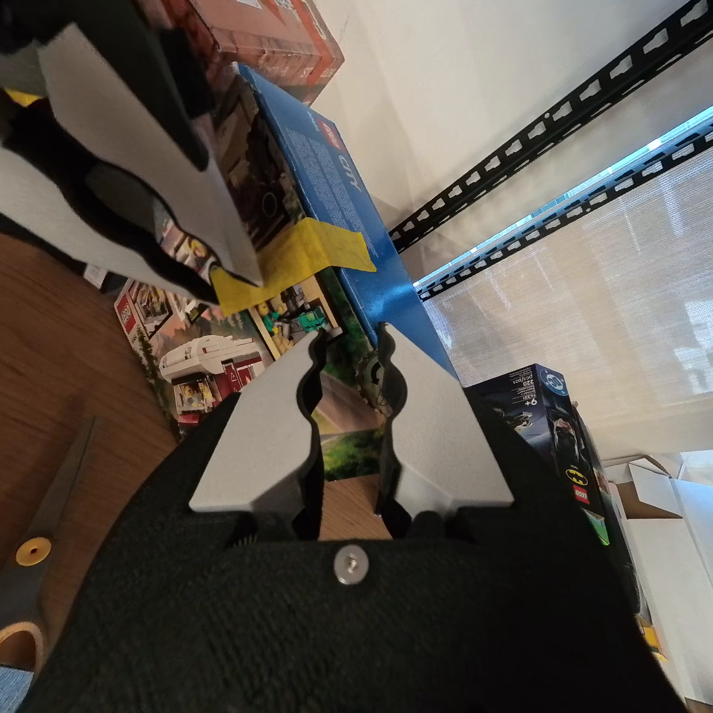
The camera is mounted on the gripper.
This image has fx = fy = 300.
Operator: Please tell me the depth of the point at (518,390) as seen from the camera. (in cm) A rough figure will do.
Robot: 40
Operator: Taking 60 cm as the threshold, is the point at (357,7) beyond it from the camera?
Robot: No.
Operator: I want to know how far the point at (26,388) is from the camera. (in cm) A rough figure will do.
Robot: 24
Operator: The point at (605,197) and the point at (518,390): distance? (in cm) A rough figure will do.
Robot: 32
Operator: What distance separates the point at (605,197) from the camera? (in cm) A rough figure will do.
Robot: 44
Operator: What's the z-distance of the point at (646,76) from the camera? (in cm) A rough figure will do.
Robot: 34
